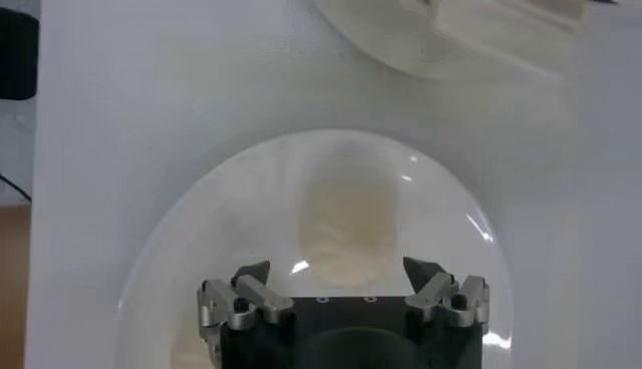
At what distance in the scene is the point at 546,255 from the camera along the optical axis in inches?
12.77

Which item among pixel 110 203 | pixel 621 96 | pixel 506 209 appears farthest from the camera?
pixel 621 96

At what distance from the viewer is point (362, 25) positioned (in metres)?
0.269

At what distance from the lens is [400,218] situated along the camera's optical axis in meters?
0.281

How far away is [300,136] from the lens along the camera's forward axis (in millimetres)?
242

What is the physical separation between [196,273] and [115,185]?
8.6 cm

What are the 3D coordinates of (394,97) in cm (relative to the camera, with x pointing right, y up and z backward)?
(6.2, 8.1, -28.8)

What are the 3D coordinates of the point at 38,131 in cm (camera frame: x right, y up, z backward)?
(-19.8, 4.1, -22.7)

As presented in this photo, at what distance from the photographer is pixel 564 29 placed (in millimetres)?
158

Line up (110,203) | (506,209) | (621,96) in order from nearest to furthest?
(110,203) < (506,209) < (621,96)

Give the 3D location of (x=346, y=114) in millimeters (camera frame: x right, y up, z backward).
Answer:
(19, 64, -278)

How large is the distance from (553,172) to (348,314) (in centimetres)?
28.9

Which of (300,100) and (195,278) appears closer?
(195,278)

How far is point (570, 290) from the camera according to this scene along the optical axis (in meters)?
0.331

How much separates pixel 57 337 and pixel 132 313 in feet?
0.205

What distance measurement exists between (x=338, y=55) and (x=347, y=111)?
0.156 feet

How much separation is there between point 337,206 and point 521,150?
19.4cm

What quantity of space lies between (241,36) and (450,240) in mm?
240

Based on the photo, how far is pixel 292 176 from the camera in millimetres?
251

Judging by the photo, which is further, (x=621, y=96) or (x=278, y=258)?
(x=621, y=96)

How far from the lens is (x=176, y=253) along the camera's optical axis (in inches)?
9.01

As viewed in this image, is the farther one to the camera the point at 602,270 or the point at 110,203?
the point at 602,270

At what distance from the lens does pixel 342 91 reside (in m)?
0.277
